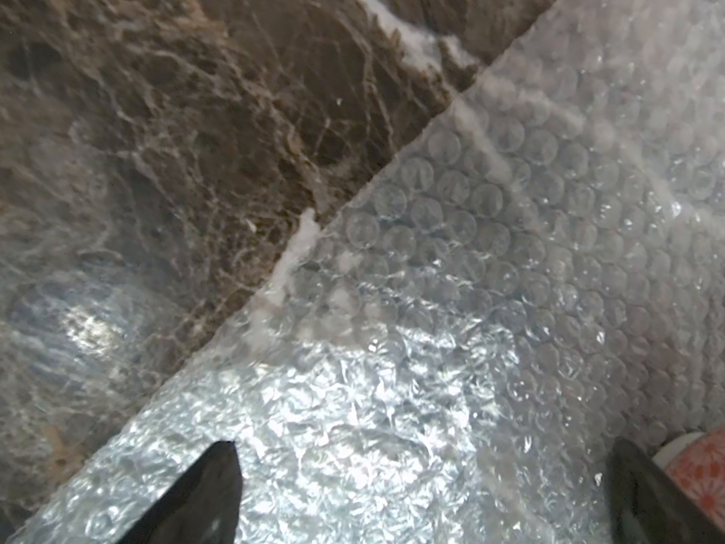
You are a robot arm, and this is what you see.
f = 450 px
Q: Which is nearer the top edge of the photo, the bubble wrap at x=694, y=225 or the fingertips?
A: the bubble wrap at x=694, y=225
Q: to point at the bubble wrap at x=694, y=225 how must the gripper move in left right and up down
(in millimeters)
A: right: 96, up: 12
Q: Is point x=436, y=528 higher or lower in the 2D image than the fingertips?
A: lower
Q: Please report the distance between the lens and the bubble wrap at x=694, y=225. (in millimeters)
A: 159
